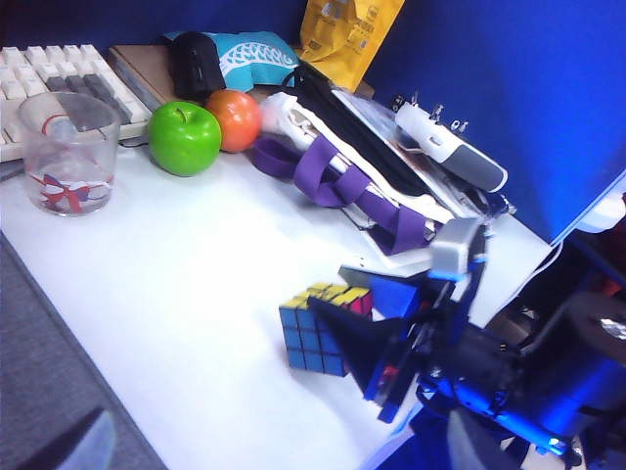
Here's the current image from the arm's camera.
Euclidean distance to the cube at pixel 315,331 from fingertips - 26.9 centimeters
the green apple at pixel 183,138 along-axis offset from the jaw tips - 40.1 centimeters
the green apple at pixel 183,138 left-right offset from the gripper axis - left by 14.2 centimeters
